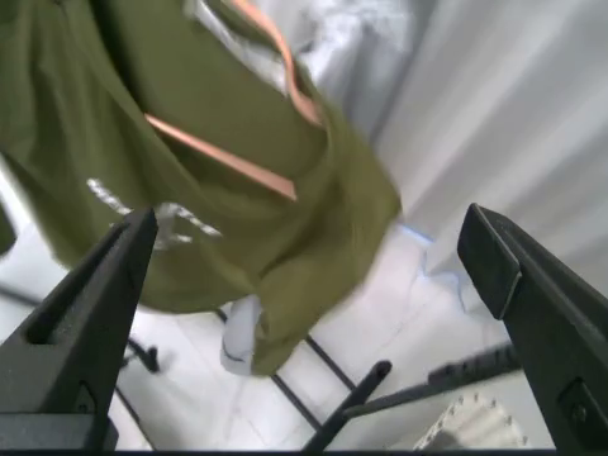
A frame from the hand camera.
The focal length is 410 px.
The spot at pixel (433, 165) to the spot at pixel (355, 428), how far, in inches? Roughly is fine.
I'd say 30 in.
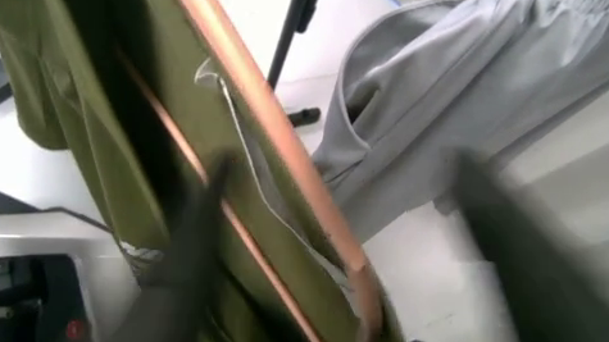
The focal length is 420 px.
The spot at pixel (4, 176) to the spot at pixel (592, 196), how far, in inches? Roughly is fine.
I'd say 56 in.
